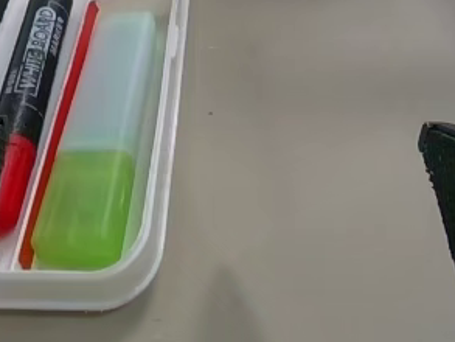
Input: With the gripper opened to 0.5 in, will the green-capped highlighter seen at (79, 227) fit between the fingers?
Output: No
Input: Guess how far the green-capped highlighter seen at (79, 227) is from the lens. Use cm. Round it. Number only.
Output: 18
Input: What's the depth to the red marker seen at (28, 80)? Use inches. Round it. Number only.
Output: 9
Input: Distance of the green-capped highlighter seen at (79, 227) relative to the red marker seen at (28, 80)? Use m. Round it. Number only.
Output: 0.07
